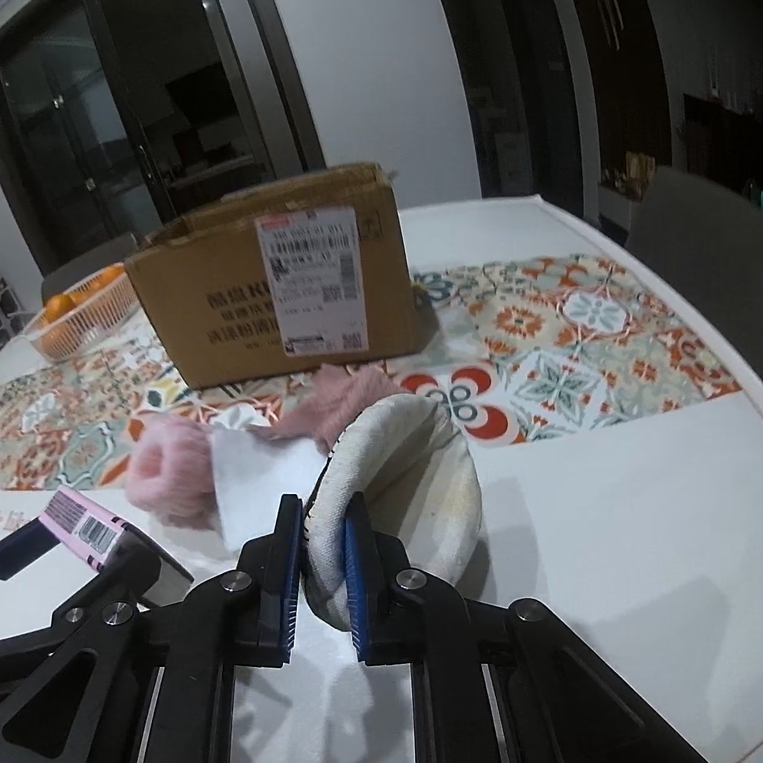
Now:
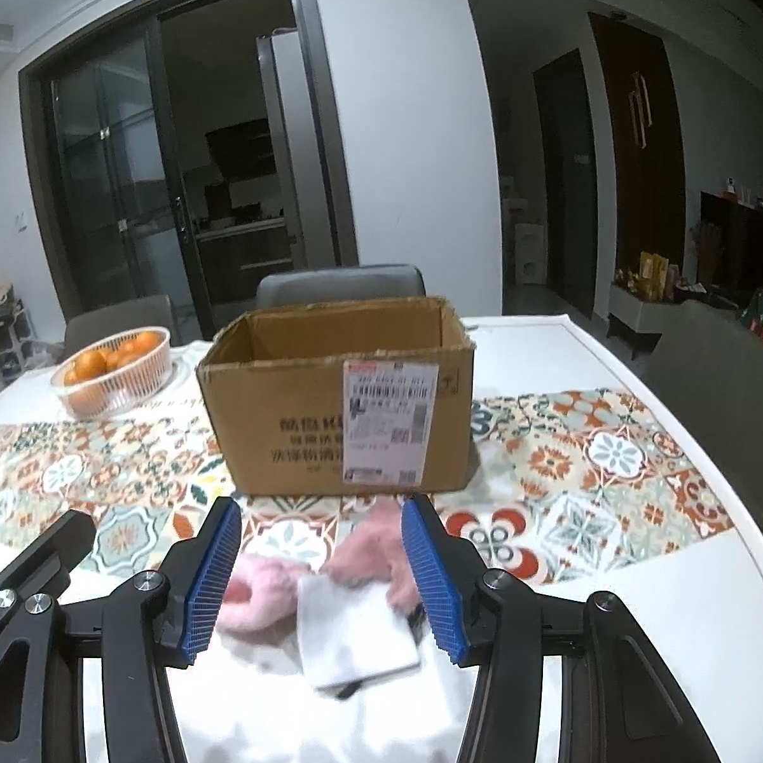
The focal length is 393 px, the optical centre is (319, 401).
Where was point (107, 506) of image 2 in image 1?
[74, 429]
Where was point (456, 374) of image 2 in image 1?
[376, 215]
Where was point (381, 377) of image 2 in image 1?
[296, 230]
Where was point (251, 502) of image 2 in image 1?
[201, 395]
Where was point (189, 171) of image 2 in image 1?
[152, 124]
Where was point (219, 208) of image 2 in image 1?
[190, 155]
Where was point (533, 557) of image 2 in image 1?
[501, 415]
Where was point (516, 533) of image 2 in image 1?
[480, 390]
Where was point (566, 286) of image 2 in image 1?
[553, 190]
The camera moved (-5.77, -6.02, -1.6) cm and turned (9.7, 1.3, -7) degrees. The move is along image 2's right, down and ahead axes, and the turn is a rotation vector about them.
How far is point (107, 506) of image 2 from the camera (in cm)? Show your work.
Match in image 1: (74, 429)
Lens distortion: too large to triangulate
Depth by eye ≈ 40.2 cm
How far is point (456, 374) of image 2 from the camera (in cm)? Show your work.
Match in image 1: (376, 215)
Lens distortion: too large to triangulate
Depth by eye ≈ 28.8 cm
